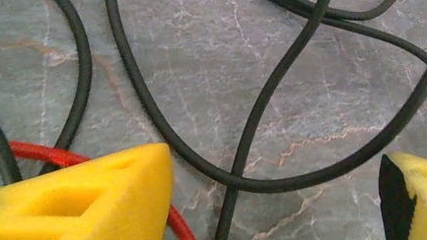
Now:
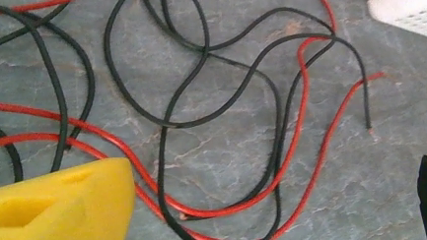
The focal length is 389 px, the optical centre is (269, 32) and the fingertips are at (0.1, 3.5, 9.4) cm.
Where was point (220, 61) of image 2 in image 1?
[335, 33]
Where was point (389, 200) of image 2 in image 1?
out of view
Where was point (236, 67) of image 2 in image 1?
[361, 42]
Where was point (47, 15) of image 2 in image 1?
out of view
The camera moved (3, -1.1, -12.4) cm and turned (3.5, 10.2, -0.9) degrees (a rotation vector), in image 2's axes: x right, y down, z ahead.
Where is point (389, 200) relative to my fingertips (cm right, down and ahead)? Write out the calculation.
In image 1: out of view, so can't triangulate
Estimated depth ≈ 28.8 cm
Right of the camera ≈ 8.9 cm
Down from the camera ≈ 12.6 cm
From the fingertips = (right, down, depth) - fingertips = (8.9, 12.6, 28.8) - (0.1, 3.5, 9.4) = (8.8, 9.1, 19.4) cm
Between the fingers? no
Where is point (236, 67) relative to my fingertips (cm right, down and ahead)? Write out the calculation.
In image 1: (361, 42)
Lens distortion: small
Without the rotation = (361, 42) rotated by (-3.5, -10.2, 0.9) degrees = (290, 66)
Shift in x = 290 - 236 = 54 px
Pixels from centre = 290 - 269 = 21 px
Depth = (focal length × move right - pixels from centre × move ahead) / shift = (389 × 3 - 21 × (-12.4)) / 54 = (1167 - (-260.4)) / 54 = 1427.4 / 54 = 26.4 cm
Right of the camera = (x - centre x) × depth / focal length = (236 - 269) × 26.4 / 389 = -2.2 cm
Down from the camera = (y - centre y) × depth / focal length = (67 - 32) × 26.4 / 389 = 2.4 cm
From the fingertips = (right, down, depth) - fingertips = (-2.2, 2.4, 26.4) - (0.1, 3.5, 9.4) = (-2.3, -1.1, 17.0) cm
Between the fingers? no
